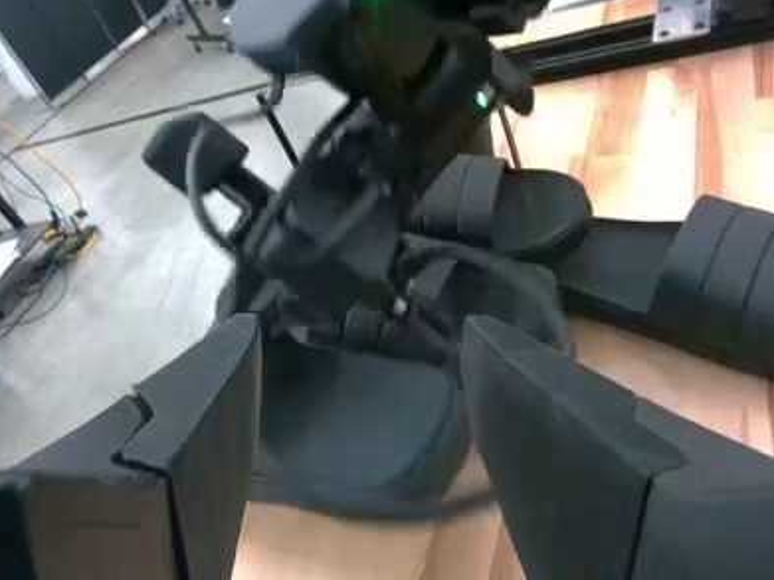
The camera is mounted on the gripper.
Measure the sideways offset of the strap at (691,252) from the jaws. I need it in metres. 0.220 m right
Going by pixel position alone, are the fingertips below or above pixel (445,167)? below
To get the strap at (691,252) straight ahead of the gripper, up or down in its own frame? down
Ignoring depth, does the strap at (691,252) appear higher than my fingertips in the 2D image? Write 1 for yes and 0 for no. 1
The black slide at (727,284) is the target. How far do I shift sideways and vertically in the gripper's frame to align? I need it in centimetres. 23.1 cm right and 9.8 cm down
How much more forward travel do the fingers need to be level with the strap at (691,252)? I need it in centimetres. ~25.7 cm
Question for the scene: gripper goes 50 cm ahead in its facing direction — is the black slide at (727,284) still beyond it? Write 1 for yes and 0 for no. 0
